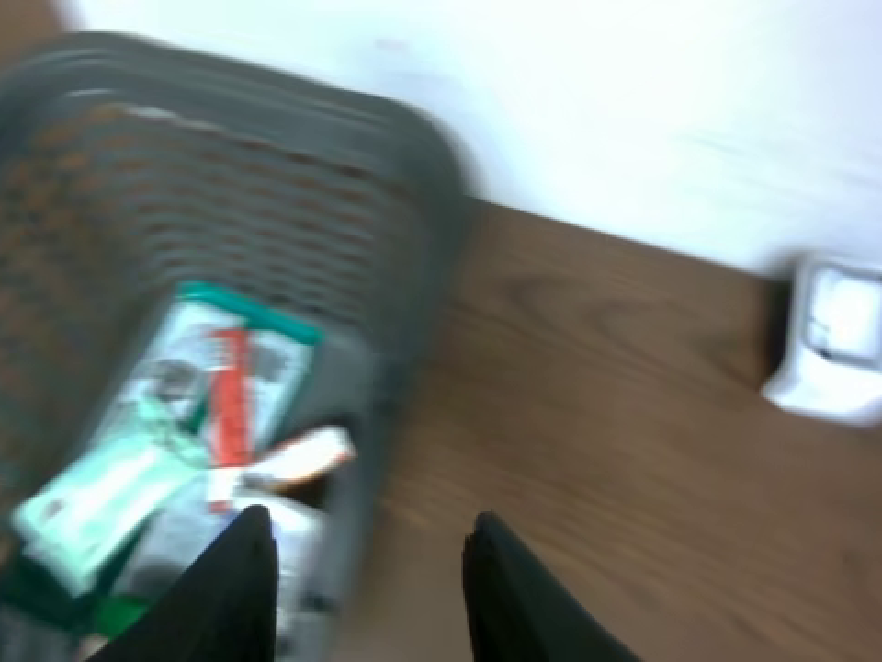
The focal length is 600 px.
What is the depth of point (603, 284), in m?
0.615
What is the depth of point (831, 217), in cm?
52.4
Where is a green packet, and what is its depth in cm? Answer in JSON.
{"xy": [76, 523], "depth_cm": 45.1}
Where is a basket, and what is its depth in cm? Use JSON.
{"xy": [146, 166], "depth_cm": 43.1}
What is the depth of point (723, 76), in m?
0.446
